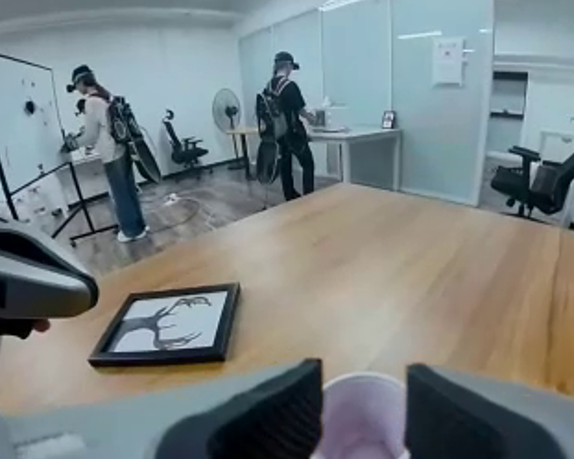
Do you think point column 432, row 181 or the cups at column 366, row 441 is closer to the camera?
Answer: The cups at column 366, row 441.
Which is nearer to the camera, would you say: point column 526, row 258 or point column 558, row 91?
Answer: Point column 526, row 258.
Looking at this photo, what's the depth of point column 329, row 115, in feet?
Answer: 9 ft.
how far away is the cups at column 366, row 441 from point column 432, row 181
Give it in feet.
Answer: 10 ft.
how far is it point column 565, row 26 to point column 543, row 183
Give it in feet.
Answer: 11 ft.
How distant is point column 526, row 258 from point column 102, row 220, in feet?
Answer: 14 ft.
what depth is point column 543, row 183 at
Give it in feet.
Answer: 5 ft.
